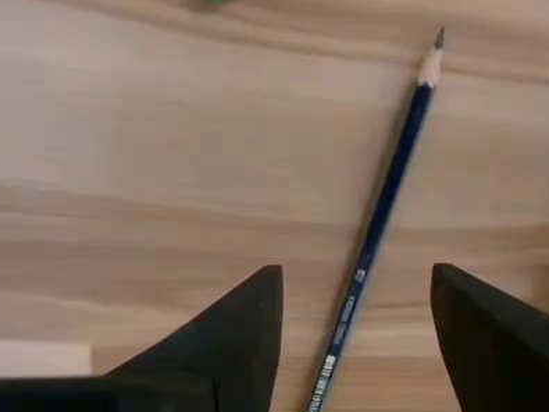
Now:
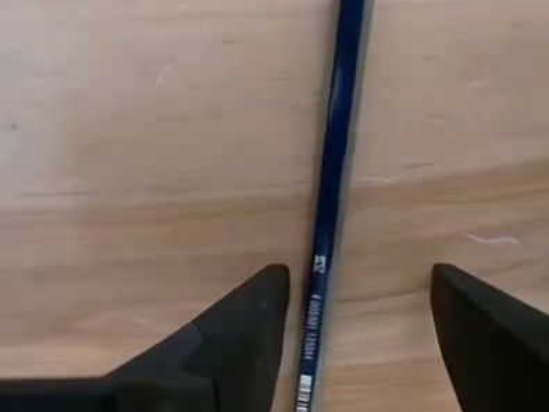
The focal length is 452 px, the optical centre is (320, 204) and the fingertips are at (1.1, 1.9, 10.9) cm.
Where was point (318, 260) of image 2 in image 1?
[360, 273]
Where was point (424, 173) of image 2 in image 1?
[433, 224]
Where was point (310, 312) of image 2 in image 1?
[345, 309]
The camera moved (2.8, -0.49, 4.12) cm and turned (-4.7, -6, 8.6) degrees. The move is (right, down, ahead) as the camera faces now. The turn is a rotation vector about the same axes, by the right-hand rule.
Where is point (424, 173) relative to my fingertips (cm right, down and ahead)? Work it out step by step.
Match in image 1: (433, 224)
Lens distortion: small
Corrected for the turn = (433, 224) rotated by (4.7, 6, -8.6) degrees = (484, 166)
Disparity in x = 484 - 424 = 60 px
Pixels from centre = 484 - 320 = 164 px
Depth = (focal length * move right - pixels from centre * move ahead) / disparity = (452 * 2.8 - 164 * 4.12) / 60 = (1265.6 - 675.68) / 60 = 589.92 / 60 = 9.8 cm
Right of the camera = (x - centre x) * depth / focal length = (424 - 320) * 9.8 / 452 = 2.3 cm
Down from the camera = (y - centre y) * depth / focal length = (173 - 204) * 9.8 / 452 = -0.7 cm
Offset = (right, down, depth) - fingertips = (2.3, -0.7, 9.8) - (1.1, 1.9, 10.9) = (1.2, -2.6, -1.1) cm
Would closing now pinch that exact spot? no
